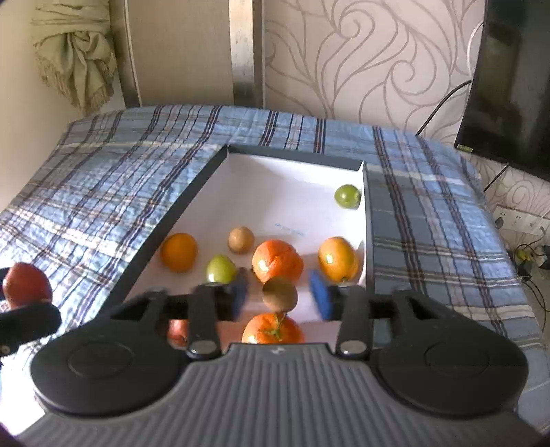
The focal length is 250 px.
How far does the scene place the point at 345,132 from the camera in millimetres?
413

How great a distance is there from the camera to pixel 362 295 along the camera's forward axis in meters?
0.085

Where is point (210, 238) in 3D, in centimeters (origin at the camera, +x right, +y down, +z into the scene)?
(-6.7, 2.7, 24.1)

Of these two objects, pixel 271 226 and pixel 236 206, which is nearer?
pixel 271 226

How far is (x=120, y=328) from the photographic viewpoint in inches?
2.20

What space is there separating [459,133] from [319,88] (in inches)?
12.98

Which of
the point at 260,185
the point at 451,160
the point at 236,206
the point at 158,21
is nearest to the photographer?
the point at 236,206

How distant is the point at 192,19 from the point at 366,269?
574mm

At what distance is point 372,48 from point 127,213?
0.540 m

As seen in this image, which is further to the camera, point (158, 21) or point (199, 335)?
point (158, 21)

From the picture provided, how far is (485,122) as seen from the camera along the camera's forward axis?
0.387 meters

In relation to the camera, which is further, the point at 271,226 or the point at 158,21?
the point at 158,21

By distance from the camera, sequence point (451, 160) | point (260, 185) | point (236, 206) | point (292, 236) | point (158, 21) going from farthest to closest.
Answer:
point (158, 21), point (451, 160), point (260, 185), point (236, 206), point (292, 236)

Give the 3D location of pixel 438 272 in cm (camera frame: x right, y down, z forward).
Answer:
(15.6, 6.1, 21.1)

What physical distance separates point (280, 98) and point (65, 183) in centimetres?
49.4

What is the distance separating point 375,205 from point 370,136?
0.588 feet

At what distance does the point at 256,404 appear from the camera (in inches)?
1.53

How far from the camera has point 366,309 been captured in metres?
0.074

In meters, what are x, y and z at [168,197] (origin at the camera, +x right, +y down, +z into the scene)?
(-0.136, -0.017, 0.293)

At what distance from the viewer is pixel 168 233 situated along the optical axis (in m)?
0.210

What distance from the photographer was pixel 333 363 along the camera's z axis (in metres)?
0.051

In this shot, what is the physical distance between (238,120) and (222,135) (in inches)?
1.70

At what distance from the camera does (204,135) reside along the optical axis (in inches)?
16.23
